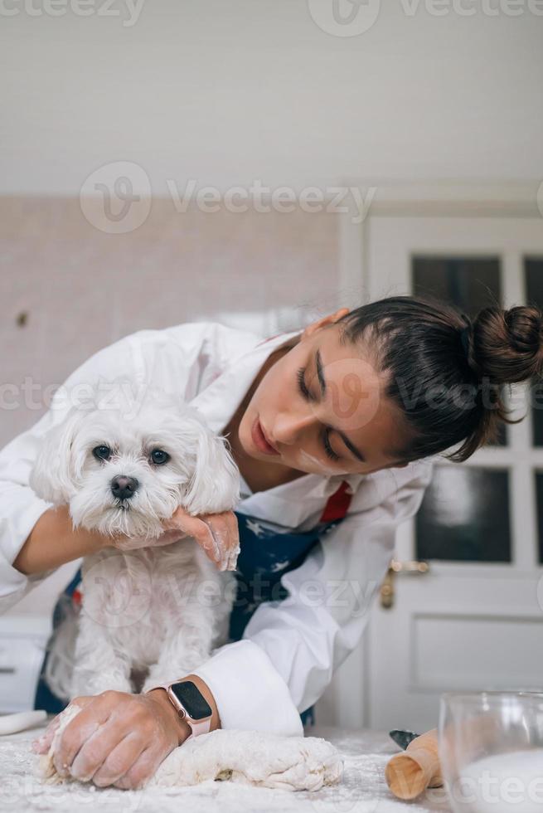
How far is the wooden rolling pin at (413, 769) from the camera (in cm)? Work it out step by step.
Edges: (415, 737), (415, 800)
Actual size ≈ 5.9 cm
Apparent size = 800 - 737 = 63 px
Focal length ≈ 740 px
Depth = focal length · actual size / apparent size = 740 · 5.9 / 63 = 69.3 cm
